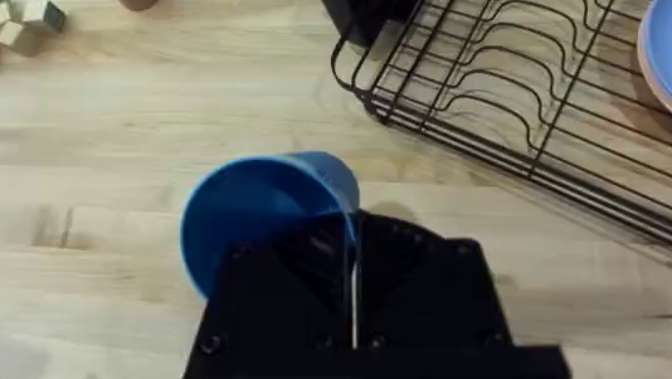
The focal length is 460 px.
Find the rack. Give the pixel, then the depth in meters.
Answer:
[530, 78], 0.456 meters

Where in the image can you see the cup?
(268, 215)

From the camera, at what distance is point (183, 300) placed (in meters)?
0.467

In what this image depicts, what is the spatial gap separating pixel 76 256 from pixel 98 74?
0.224m

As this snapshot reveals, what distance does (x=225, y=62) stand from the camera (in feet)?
1.760

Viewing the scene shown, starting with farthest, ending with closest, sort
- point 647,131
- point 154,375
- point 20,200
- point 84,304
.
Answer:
point 20,200
point 84,304
point 154,375
point 647,131

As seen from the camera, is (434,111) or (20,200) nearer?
(434,111)

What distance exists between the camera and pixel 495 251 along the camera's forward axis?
1.377ft

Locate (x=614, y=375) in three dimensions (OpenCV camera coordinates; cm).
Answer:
(22.8, 15.2, 37.4)

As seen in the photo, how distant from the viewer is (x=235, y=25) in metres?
0.548

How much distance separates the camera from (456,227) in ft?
1.418

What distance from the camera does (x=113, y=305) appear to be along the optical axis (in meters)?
0.480

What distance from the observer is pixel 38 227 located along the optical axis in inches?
20.67

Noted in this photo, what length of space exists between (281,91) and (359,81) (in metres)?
0.088

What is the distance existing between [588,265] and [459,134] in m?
0.165

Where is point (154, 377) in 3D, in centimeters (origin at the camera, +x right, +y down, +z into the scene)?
(-17.5, 18.1, 45.1)

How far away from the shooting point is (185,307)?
0.464 m

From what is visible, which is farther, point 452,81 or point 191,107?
point 191,107

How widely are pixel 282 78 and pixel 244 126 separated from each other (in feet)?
0.225
